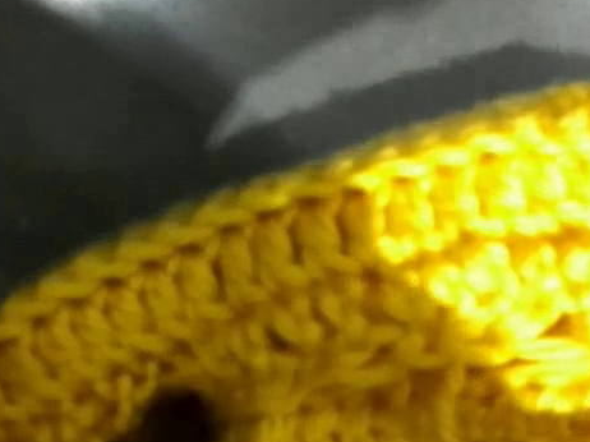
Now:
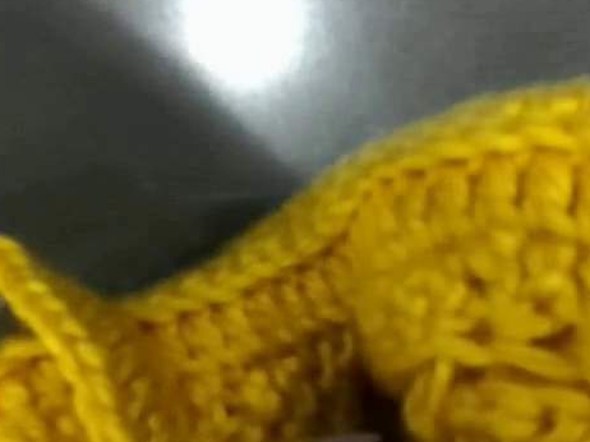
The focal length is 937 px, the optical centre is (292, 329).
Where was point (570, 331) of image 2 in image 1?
moved
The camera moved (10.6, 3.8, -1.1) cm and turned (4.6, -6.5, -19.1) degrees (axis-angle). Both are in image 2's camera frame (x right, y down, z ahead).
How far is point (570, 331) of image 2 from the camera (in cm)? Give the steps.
Match in image 1: it moved, so can't triangulate
Estimated depth ≈ 12.8 cm
